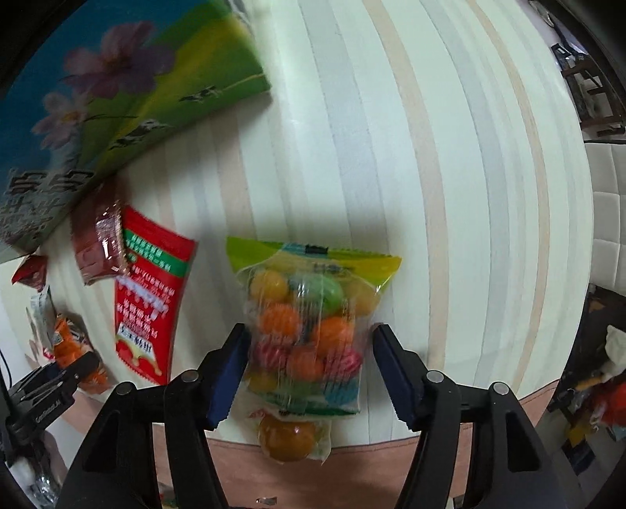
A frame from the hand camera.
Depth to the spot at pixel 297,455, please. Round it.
Approx. 10 cm
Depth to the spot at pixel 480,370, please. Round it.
Approx. 12 cm
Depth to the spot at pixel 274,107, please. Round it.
Approx. 9 cm
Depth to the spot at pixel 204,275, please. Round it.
Approx. 12 cm
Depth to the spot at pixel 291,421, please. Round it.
Approx. 10 cm
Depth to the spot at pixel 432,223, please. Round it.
Approx. 10 cm
